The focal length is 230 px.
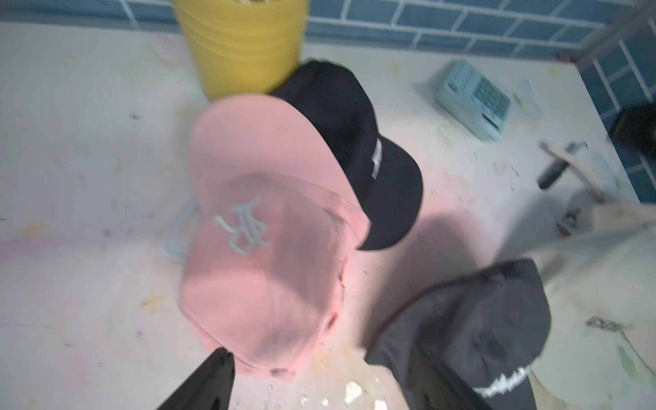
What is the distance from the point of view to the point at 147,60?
303mm

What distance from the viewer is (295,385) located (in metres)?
0.245

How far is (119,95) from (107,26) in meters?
0.118

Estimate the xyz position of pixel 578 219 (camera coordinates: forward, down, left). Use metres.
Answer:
(0.384, -0.002, -0.432)

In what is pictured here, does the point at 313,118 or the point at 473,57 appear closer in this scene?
the point at 313,118

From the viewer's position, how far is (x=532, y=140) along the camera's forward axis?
42.0 centimetres

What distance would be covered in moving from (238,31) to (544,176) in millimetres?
514

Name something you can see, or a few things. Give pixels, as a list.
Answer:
- pink cap (262, 231)

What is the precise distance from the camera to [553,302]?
28.9cm

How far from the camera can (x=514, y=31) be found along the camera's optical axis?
46.2 centimetres

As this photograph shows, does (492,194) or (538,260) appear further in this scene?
(492,194)

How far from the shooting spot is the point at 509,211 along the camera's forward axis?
1.205 ft

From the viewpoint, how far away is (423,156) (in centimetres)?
35.5

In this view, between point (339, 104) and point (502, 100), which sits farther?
point (502, 100)

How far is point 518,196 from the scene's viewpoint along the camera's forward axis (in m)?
0.379

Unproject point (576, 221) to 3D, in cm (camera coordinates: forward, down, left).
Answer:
(38.3, 0.1, -42.8)

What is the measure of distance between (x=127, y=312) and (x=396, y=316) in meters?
0.277

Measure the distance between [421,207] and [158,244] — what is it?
337 millimetres
